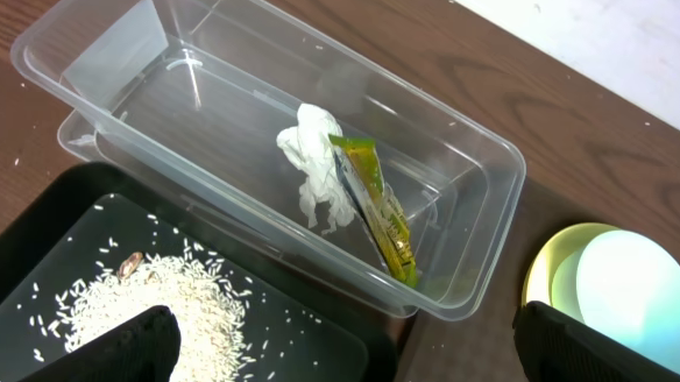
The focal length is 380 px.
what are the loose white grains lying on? they're lying on a black tray.
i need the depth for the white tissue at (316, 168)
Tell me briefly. About 30.6 centimetres.
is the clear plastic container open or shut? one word open
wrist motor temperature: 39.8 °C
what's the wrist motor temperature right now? 39.8 °C
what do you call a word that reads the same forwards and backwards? it's called a palindrome.
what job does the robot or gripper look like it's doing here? it seems to be picking bits of rubbish out of the rice and putting them in a clear container.
